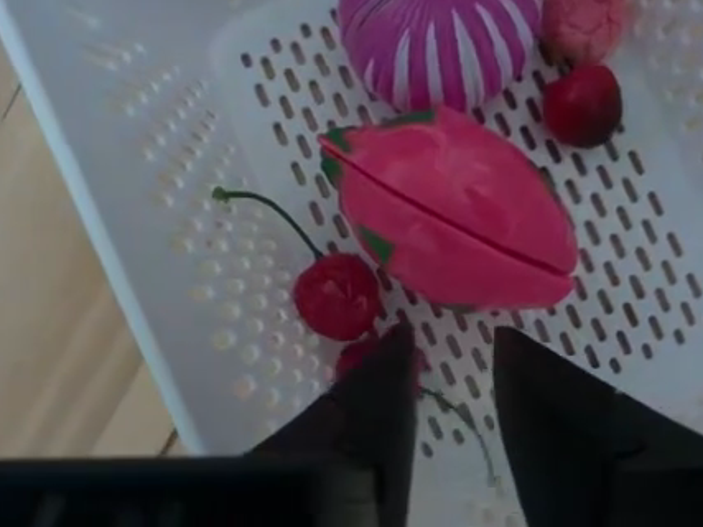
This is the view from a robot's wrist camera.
Between the stemmed cherry near (x=336, y=295) and the spot at pixel (x=461, y=198), the greater distance from the camera belongs to the stemmed cherry near (x=336, y=295).
Between the spot at pixel (x=522, y=452) and the spot at pixel (x=264, y=160), the greater distance from the camera belongs to the spot at pixel (x=264, y=160).
Between the spot at pixel (x=183, y=315) and the spot at pixel (x=275, y=257), the greater distance from the camera belongs to the spot at pixel (x=275, y=257).
distance from the stemmed cherry near (x=336, y=295) to the spot at pixel (x=624, y=68) is roughly 4.5 inches
The spot at pixel (x=295, y=9) appears at a camera distance of 6.9 inches.
The distance from the camera to the spot at pixel (x=624, y=68) comes out to 6.2 inches.
